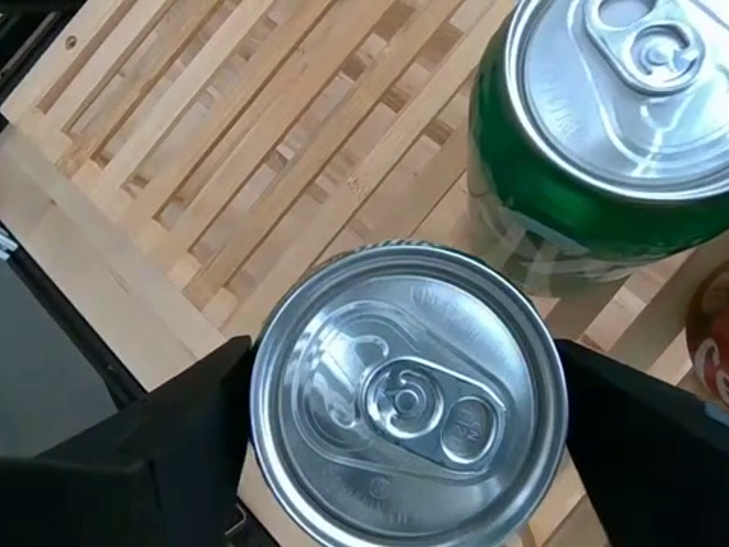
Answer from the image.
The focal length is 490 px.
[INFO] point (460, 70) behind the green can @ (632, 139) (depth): 0.141m
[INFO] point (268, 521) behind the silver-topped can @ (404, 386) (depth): 0.288m
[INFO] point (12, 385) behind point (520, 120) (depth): 0.361m
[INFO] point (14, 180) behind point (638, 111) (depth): 0.396m
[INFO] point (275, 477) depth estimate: 0.084m
